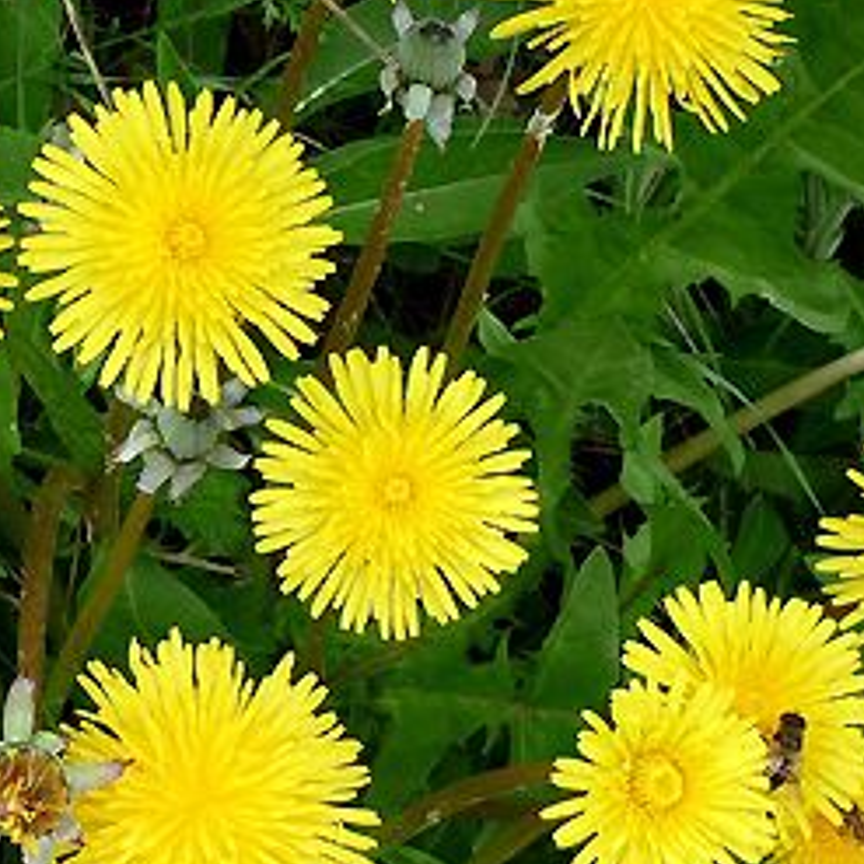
**Quick check: width of the yellow dandelion bloom located at (176, 243)?**
0.04 meters

**Give me the range from the camera to the yellow dandelion bloom located at (176, 243).**
0.41 meters

